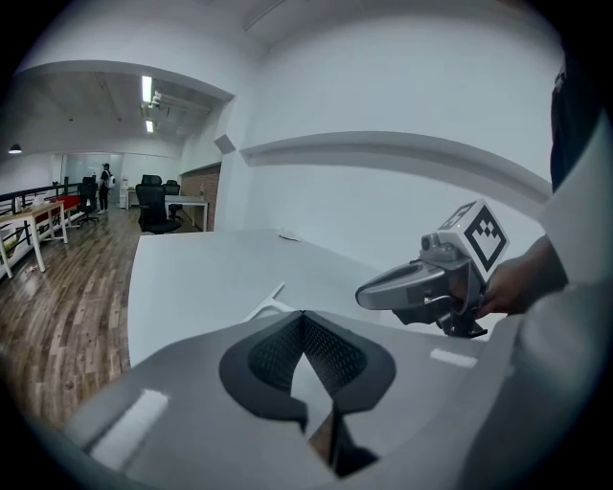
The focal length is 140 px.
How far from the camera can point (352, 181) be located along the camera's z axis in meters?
0.873

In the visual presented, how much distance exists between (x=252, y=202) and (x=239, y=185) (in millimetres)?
267

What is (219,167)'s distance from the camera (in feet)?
6.953

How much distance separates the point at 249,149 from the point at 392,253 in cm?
157.8

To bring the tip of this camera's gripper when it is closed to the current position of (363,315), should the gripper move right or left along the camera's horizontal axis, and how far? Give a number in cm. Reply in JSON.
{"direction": "right", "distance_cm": 17.1}

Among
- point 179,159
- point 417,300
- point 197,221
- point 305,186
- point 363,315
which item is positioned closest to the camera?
point 417,300

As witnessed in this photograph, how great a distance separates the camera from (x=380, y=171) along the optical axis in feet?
2.503

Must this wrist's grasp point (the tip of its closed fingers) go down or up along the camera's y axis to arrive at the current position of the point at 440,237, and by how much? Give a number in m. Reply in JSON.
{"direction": "up", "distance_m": 0.059}

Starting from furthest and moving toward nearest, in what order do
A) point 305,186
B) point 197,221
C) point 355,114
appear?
point 197,221
point 305,186
point 355,114

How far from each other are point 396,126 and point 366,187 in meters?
0.379

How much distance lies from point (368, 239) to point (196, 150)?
4119 millimetres

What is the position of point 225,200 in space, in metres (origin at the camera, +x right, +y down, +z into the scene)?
(-0.903, -0.476, 1.509)

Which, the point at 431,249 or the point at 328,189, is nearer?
the point at 431,249

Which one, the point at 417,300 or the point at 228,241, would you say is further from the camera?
the point at 228,241

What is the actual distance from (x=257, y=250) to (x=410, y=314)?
0.698 meters

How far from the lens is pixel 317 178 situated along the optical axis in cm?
102.3

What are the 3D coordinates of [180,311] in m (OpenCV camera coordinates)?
(-0.296, 0.166, 0.264)

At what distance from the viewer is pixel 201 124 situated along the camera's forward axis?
8.633 feet

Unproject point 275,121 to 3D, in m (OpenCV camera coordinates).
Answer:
(-0.248, -1.030, 1.011)

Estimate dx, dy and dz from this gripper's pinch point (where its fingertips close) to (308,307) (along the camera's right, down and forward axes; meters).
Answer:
(0.004, 0.135, 0.286)

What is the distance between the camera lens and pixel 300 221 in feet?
3.769

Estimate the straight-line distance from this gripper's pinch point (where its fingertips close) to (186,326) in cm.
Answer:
31.8

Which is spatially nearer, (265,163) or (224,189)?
(265,163)

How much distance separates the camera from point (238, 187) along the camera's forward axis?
4.927 ft

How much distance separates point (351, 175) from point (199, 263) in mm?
958

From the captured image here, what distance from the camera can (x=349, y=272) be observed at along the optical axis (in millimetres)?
700

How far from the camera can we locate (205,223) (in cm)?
246.4
